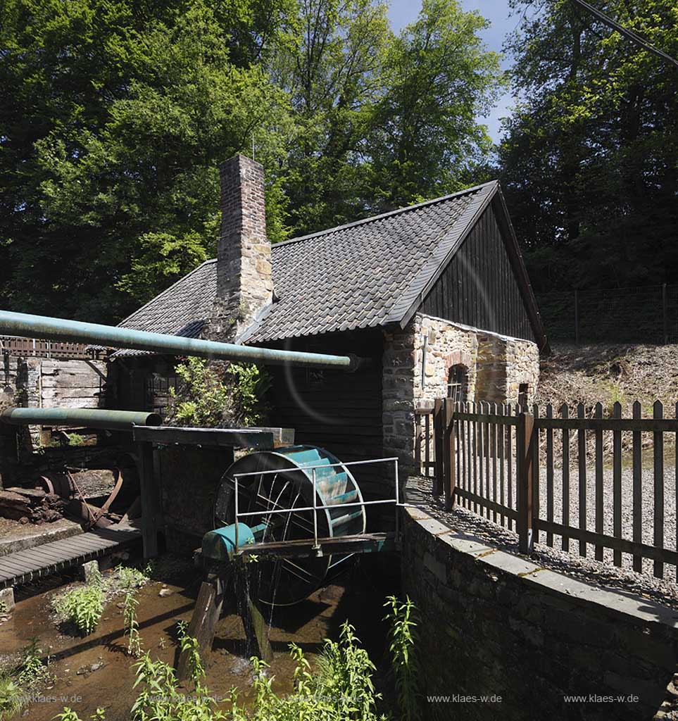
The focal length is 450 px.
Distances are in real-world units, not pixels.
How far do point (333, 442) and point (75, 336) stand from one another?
5398mm

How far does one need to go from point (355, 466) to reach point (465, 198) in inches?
238

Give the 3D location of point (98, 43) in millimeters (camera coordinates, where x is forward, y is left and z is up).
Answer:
(16859, 9057, 11965)

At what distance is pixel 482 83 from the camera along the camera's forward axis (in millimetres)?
20609

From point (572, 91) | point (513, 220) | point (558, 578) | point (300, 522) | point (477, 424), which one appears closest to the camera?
point (558, 578)

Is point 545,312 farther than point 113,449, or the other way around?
point 545,312

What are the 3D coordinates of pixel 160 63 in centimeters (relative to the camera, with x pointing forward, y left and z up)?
(1606, 643, 1069)

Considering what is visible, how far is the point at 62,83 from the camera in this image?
17.5m

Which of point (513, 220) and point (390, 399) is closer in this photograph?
point (390, 399)

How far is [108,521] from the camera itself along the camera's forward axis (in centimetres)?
934

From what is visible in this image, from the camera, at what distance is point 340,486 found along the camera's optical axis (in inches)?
255

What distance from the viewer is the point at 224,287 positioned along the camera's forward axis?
31.4 feet

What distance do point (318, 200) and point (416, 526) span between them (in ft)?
60.6

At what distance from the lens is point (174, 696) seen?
12.1 ft

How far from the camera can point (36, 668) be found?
17.7 ft

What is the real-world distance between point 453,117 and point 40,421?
2066 cm

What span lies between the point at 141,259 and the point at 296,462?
1270 centimetres

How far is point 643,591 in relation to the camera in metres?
2.79

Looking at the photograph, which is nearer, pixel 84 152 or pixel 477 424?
pixel 477 424

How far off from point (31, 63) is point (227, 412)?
17.5 meters

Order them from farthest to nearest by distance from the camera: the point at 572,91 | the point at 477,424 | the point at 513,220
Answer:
the point at 513,220
the point at 572,91
the point at 477,424

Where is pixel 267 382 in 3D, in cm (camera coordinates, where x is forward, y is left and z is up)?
(856, 136, -42)

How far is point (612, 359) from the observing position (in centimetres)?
1287
